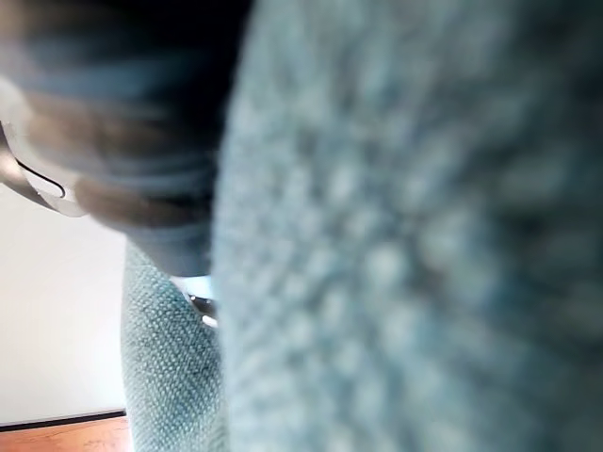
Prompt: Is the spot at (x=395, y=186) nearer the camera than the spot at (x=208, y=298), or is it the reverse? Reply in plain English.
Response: Of the spot at (x=395, y=186) and the spot at (x=208, y=298), the lower depth value goes to the spot at (x=395, y=186).

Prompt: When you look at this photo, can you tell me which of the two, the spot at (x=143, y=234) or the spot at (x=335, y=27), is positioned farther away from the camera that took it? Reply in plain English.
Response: Comparing how far the spot at (x=143, y=234) and the spot at (x=335, y=27) are from the camera, the farther is the spot at (x=143, y=234).

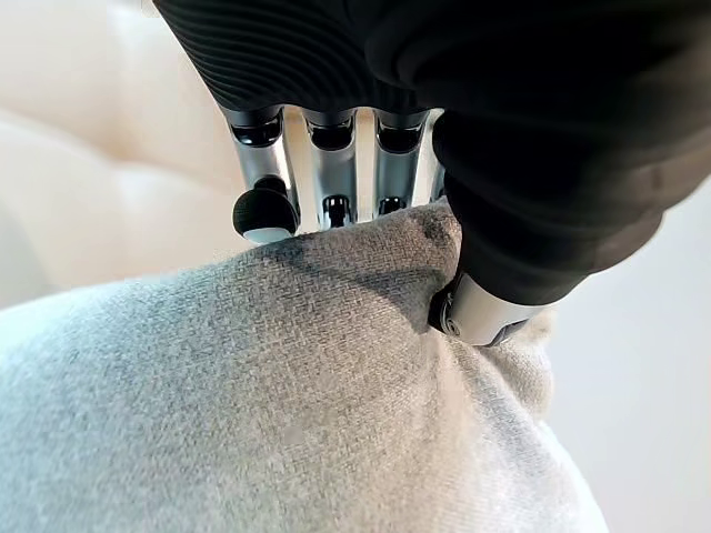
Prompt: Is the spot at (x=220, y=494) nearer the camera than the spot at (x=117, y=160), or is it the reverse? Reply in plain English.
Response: Of the spot at (x=220, y=494) and the spot at (x=117, y=160), the lower depth value goes to the spot at (x=220, y=494).

